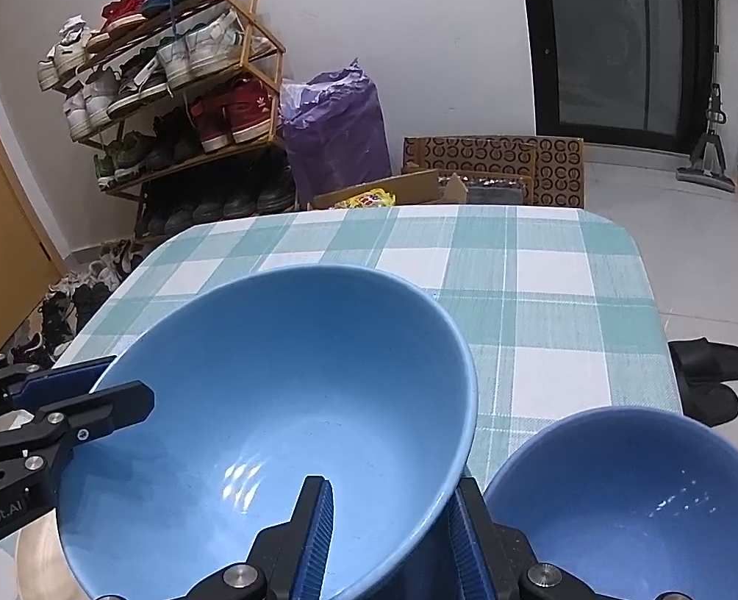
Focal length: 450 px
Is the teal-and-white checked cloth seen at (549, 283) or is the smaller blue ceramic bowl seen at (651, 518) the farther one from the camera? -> The teal-and-white checked cloth.
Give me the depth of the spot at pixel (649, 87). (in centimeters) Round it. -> About 143 cm.
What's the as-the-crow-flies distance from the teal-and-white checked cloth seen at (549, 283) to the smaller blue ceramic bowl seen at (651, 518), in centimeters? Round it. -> About 27 cm.
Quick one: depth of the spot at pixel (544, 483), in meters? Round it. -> About 0.19 m.
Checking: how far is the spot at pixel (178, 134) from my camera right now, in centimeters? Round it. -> About 116 cm.
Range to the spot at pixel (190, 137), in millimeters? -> About 1140 mm.
